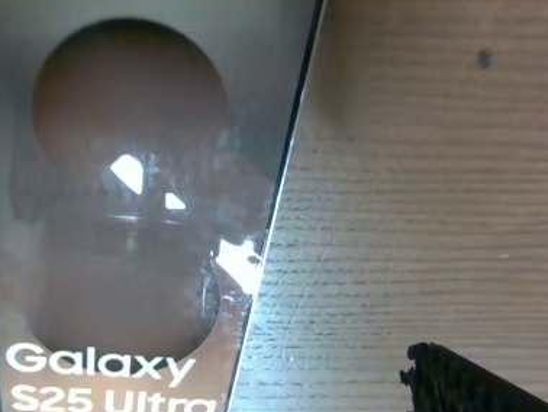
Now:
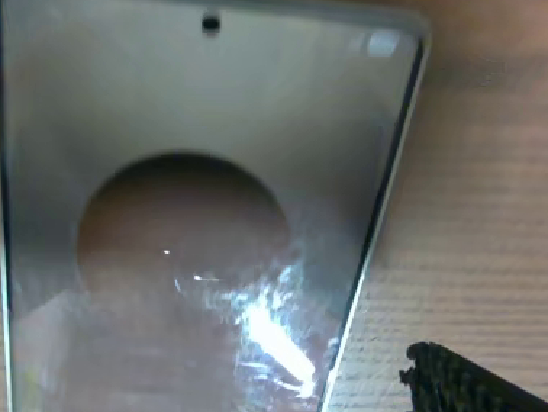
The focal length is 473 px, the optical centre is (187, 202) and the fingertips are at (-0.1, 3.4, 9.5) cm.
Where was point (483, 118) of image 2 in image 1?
out of view
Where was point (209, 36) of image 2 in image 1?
out of view
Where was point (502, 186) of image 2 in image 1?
[419, 61]
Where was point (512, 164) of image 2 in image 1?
[428, 40]
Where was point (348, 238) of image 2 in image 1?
[281, 105]
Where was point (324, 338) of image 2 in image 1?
[259, 201]
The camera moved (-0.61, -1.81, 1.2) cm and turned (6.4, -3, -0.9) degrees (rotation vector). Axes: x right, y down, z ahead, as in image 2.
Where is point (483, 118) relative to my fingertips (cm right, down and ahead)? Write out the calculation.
In image 1: out of view, so can't triangulate
Estimated depth ≈ 10.0 cm
Right of the camera = (x - centre x) · depth / focal length = (483 - 187) · 10.0 / 473 = 6.3 cm
Down from the camera = (y - centre y) · depth / focal length = (118 - 202) · 10.0 / 473 = -1.8 cm
Offset = (right, down, depth) - fingertips = (6.3, -1.8, 10.0) - (-0.1, 3.4, 9.5) = (6.4, -5.2, 0.5) cm
Between the fingers? no
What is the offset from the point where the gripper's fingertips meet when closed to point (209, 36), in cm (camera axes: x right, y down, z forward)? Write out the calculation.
In image 1: out of view, so can't triangulate
Estimated depth ≈ 9.2 cm
Right of the camera = (x - centre x) · depth / focal length = (209 - 187) · 9.2 / 473 = 0.4 cm
Down from the camera = (y - centre y) · depth / focal length = (36 - 202) · 9.2 / 473 = -3.2 cm
Offset = (right, down, depth) - fingertips = (0.4, -3.2, 9.2) - (-0.1, 3.4, 9.5) = (0.5, -6.6, -0.3) cm
Between the fingers? no
